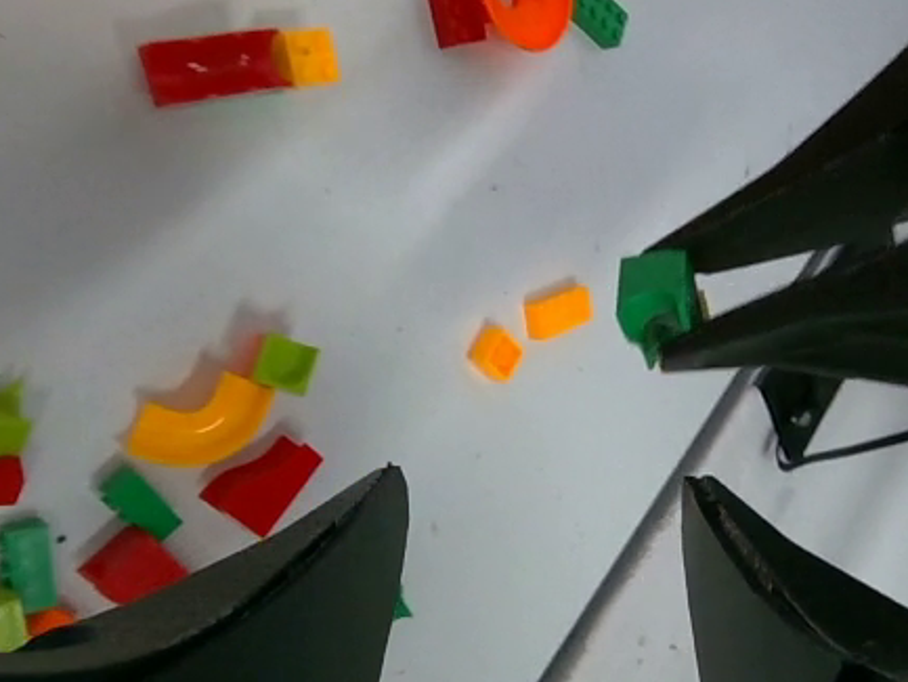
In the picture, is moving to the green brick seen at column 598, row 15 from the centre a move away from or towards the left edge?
Away from
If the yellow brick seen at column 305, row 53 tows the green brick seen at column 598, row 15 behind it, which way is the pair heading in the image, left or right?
Left
